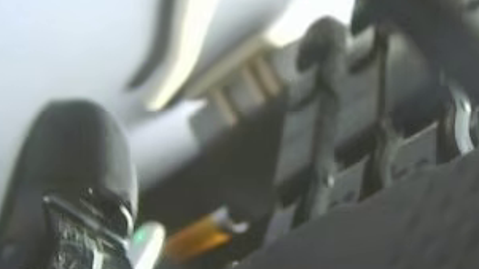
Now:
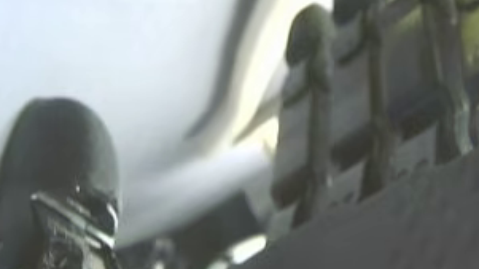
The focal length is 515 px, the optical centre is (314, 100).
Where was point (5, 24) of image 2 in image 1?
out of view
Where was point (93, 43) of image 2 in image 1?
out of view
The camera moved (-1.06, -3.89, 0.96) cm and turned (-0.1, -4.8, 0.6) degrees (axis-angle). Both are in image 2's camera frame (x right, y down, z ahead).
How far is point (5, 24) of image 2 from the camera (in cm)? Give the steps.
Same point in image 1: out of view, so can't triangulate
Depth by eye ≈ 19.7 cm
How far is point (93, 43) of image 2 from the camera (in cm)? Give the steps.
Same point in image 1: out of view, so can't triangulate
Depth by eye ≈ 23.6 cm
